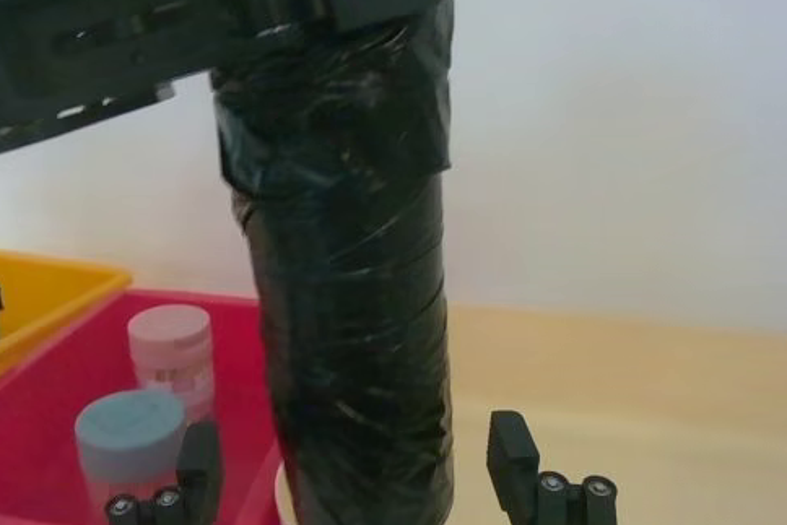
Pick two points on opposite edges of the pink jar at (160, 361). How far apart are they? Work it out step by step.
True size ~ 4.6 cm
Endpoints: (133, 363), (211, 360)
Apparent size = sqrt((211 - 133)**2 + (363 - 360)**2) = 78 px
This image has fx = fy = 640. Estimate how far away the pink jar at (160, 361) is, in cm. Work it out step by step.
Distance = focal length * true size / apparent size = 640 * 4.6 / 78 = 37.7 cm
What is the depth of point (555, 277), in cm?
46.3
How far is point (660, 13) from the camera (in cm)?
37.9
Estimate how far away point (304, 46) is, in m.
0.118
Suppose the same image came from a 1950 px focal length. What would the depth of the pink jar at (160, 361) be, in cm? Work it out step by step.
Distance = focal length * true size / apparent size = 1950 * 4.6 / 78 = 115.0 cm
